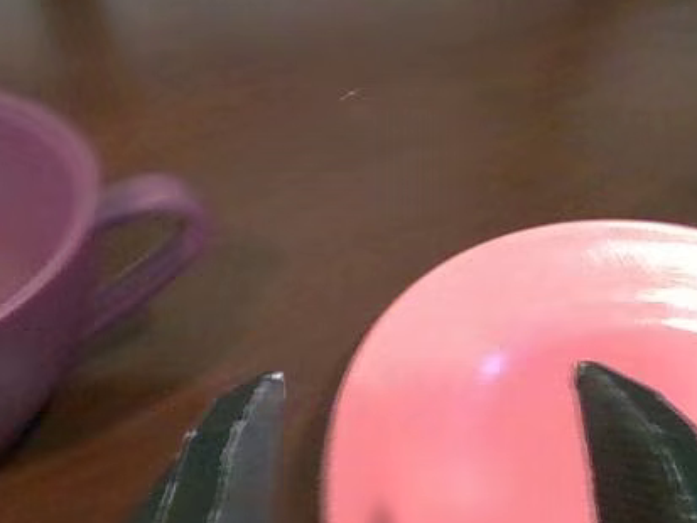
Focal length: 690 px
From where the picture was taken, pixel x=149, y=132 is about 26.6 cm away.
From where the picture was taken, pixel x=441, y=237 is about 23.2 cm away.
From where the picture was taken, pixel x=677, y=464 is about 7.8 cm away.
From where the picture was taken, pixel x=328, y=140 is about 27.0 cm away.
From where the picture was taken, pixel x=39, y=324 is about 12.8 cm away.
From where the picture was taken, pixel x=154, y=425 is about 17.0 cm away.
